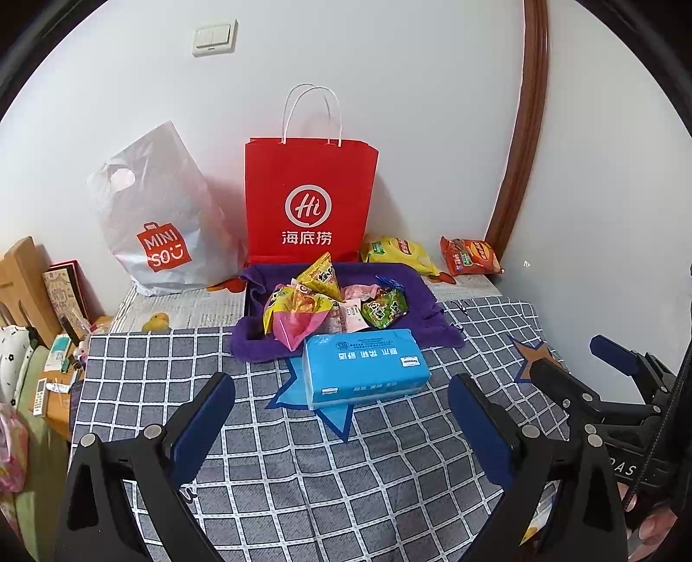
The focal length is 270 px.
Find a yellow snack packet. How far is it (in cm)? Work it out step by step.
Location: (318, 278)
Opposite edges: (304, 285), (336, 276)
Size in pixels = √((336 − 304)² + (285 − 276)²) = 33 px
Physical size ≈ 5.7 cm
Depth = focal length × physical size / size in pixels = 270 × 5.7 / 33 = 46.6 cm
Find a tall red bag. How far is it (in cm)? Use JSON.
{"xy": [308, 190], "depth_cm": 43.9}
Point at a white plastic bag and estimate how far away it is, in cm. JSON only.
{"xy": [162, 223], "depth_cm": 35.5}
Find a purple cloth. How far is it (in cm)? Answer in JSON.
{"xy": [258, 348], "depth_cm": 35.1}
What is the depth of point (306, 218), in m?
0.473
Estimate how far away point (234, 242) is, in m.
0.492
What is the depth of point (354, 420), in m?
0.319
